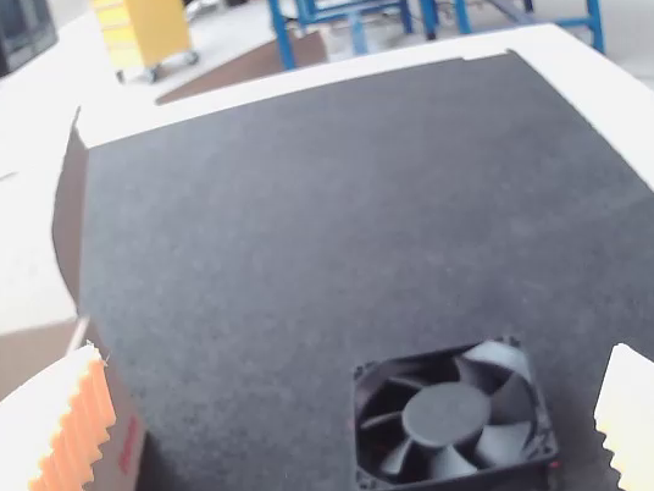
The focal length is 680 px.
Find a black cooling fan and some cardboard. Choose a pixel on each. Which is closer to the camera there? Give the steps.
Black cooling fan: at (455, 437), depth: about 30.2 cm
Cardboard: at (14, 232), depth: about 39.1 cm
Compare the depths: 30.2 < 39.1
Closer: black cooling fan
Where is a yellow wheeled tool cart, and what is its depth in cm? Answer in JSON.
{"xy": [138, 6], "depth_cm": 468.4}
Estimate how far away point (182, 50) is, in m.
5.076
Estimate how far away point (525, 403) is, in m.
0.313
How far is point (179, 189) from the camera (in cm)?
72.0
